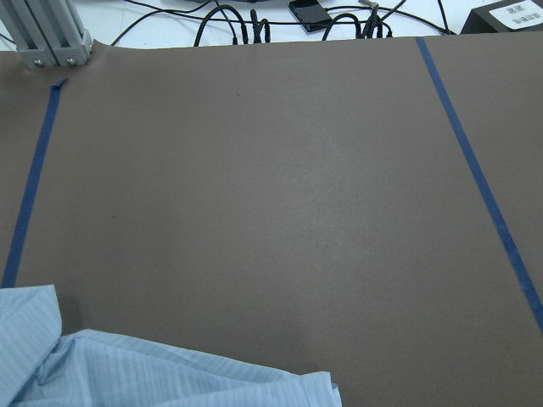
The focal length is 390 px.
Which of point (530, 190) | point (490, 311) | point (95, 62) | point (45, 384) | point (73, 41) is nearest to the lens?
point (45, 384)

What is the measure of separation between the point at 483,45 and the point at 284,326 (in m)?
0.402

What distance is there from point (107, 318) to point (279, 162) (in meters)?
0.192

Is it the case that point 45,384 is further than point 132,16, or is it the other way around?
point 132,16

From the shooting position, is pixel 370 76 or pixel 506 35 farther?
pixel 506 35

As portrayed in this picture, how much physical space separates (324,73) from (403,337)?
281mm

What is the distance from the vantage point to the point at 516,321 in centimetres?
29.2

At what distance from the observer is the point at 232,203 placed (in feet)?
1.112

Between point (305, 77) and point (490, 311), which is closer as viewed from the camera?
point (490, 311)

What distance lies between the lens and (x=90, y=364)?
0.878 ft

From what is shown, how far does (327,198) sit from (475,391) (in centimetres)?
17.8

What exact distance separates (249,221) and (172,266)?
71 millimetres

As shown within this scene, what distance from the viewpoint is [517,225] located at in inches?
13.16

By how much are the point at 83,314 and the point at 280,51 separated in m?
0.332

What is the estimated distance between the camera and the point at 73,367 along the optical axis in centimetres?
26.6

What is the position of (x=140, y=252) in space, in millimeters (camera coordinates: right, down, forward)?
(-105, 40, 313)

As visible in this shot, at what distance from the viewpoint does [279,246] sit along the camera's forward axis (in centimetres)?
31.9

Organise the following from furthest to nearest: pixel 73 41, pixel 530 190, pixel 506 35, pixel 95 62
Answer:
pixel 506 35 → pixel 95 62 → pixel 73 41 → pixel 530 190

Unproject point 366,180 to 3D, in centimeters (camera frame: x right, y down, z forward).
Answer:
(8.5, -2.0, 35.5)

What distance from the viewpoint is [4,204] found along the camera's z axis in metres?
0.333

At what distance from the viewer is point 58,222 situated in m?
0.325

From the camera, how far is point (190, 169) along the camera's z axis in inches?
14.05

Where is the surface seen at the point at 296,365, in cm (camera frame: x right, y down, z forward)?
(1.7, 11.4, 27.2)
